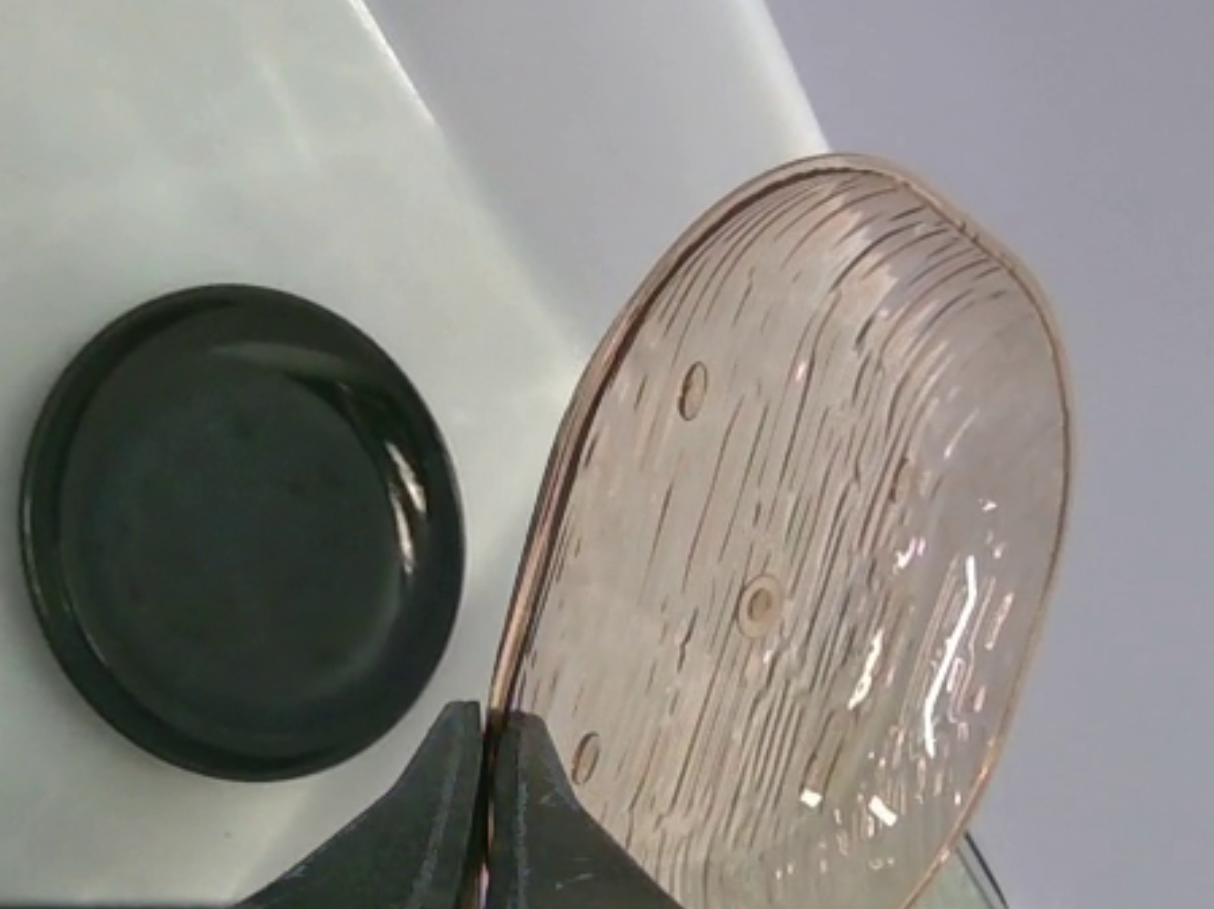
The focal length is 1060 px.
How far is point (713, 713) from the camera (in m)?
0.194
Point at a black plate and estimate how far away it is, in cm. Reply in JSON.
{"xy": [244, 521], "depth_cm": 32.8}
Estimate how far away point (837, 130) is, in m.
0.394
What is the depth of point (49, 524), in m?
0.278
